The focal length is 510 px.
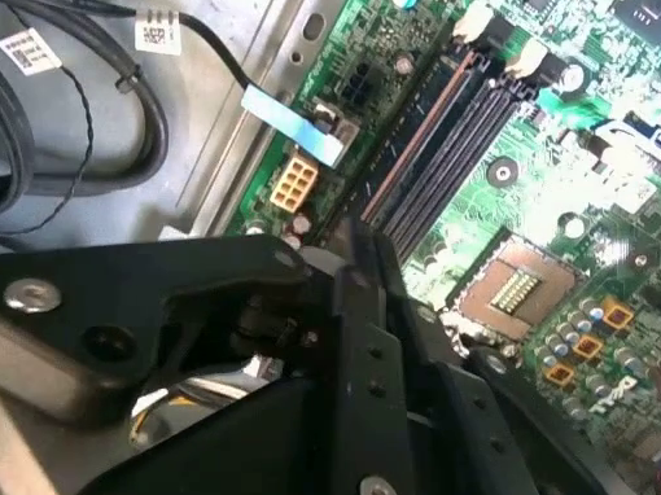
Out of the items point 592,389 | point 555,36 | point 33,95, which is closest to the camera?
point 555,36

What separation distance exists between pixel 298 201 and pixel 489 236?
0.257ft

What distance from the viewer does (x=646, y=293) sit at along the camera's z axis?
21.6 cm

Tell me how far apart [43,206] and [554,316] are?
0.219 meters

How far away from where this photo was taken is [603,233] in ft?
0.667

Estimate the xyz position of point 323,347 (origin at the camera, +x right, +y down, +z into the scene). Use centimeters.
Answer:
(-0.1, 2.0, 9.9)

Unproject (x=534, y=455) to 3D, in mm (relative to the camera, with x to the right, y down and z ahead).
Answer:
(39, 39, 94)

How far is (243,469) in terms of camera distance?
0.217 feet

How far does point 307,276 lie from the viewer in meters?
0.113

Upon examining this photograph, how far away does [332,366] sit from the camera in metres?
0.087

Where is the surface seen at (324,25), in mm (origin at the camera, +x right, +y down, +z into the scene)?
(-2, -76, 176)

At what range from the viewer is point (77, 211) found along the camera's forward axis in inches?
8.32

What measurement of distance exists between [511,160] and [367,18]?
7.2 cm

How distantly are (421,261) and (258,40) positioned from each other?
0.104 meters

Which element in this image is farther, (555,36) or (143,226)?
(143,226)

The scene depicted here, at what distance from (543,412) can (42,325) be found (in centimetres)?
9.1

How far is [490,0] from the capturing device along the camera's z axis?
0.165m

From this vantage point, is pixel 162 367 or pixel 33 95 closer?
pixel 162 367

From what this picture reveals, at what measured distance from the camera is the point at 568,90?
0.177 metres

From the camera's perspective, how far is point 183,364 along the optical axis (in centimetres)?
9.7

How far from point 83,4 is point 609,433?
294 mm

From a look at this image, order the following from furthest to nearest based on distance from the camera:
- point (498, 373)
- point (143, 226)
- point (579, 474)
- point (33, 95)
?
1. point (143, 226)
2. point (33, 95)
3. point (498, 373)
4. point (579, 474)

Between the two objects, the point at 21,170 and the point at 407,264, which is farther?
the point at 407,264
